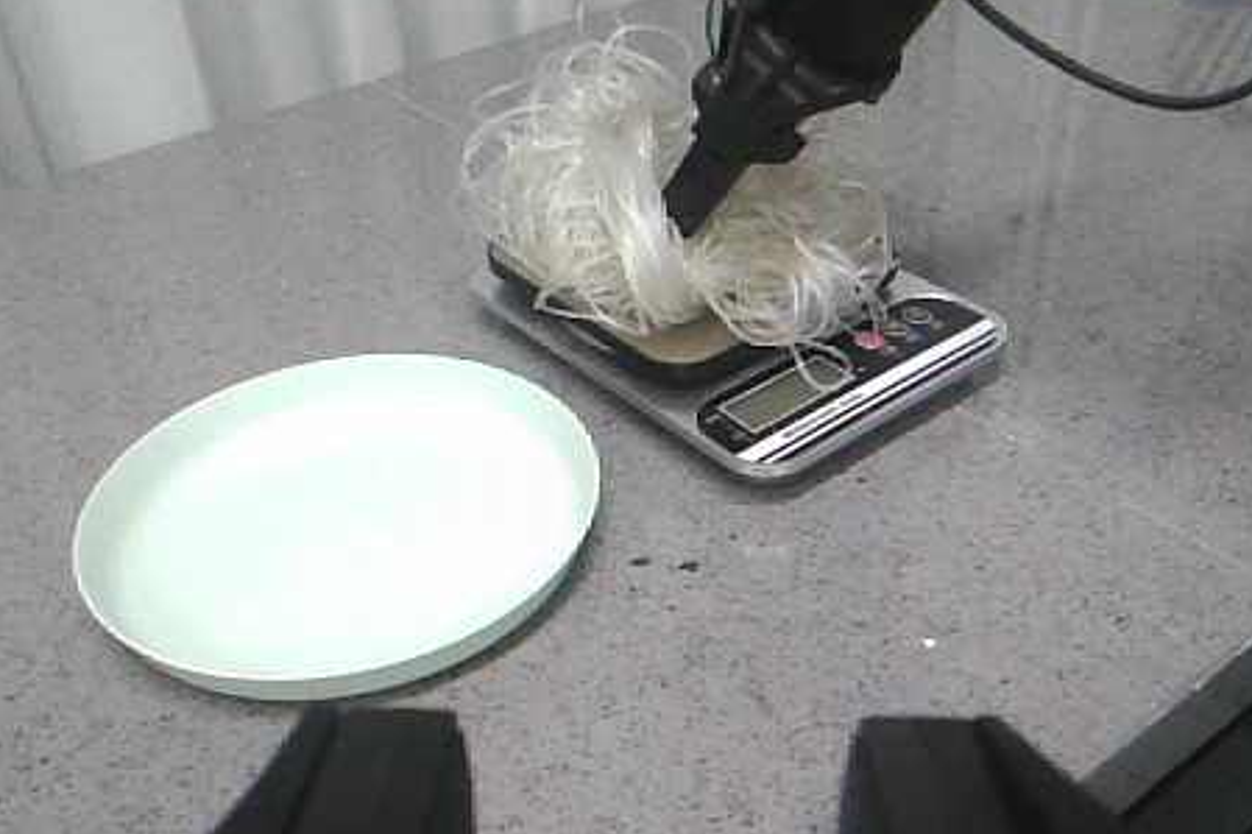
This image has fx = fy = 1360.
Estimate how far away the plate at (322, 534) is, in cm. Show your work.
Physical span ~ 17.9 cm
Edge pixels: (82, 591), (596, 463)
Span in pixels = sqrt((596 - 82)**2 + (591 - 463)**2) = 530 px
Depth = focal length * physical span / span in pixels = 1360 * 17.9 / 530 = 45.9 cm
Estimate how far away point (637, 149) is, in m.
0.527
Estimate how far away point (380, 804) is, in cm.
9.8
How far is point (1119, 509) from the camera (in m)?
0.498
